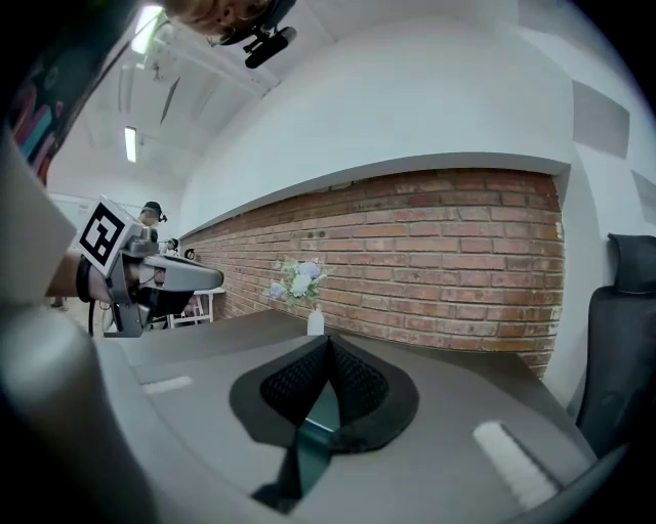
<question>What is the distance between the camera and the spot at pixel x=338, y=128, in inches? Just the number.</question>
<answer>21.8</answer>
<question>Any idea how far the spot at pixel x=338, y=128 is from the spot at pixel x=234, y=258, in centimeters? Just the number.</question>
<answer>122.7</answer>
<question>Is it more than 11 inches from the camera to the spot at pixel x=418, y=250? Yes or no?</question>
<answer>yes</answer>
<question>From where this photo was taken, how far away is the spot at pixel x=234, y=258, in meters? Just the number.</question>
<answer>1.213</answer>
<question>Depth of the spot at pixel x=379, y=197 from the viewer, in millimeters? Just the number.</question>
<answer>604</answer>
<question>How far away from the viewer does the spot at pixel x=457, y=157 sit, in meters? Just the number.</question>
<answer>0.358</answer>
